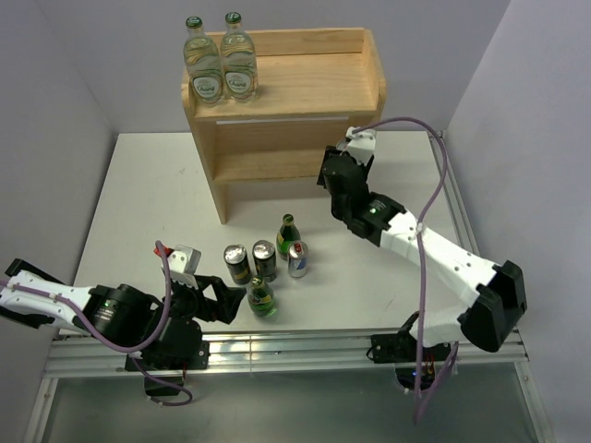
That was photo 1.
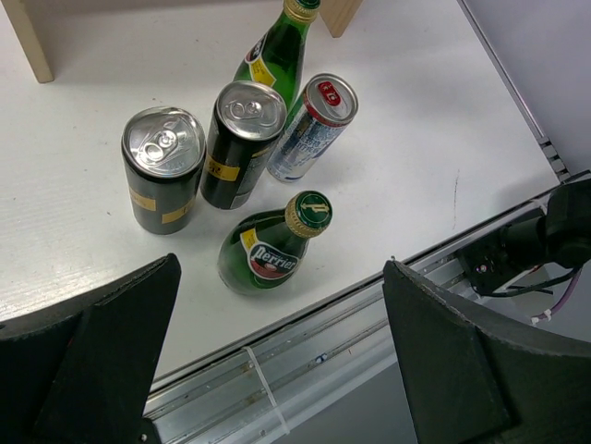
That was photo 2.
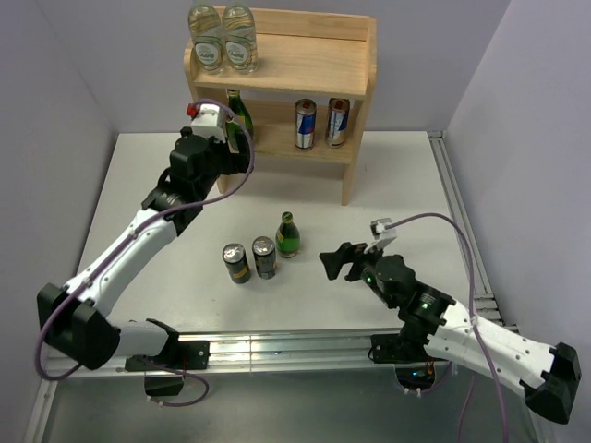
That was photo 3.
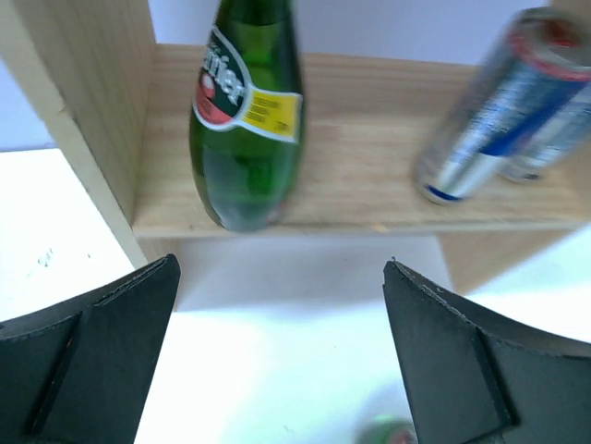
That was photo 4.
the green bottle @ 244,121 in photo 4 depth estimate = 0.17 m
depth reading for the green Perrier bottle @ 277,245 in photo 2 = 0.26 m
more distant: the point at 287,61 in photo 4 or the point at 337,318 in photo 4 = the point at 337,318 in photo 4
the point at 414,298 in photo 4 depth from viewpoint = 0.11 m
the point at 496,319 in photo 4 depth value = 0.09 m
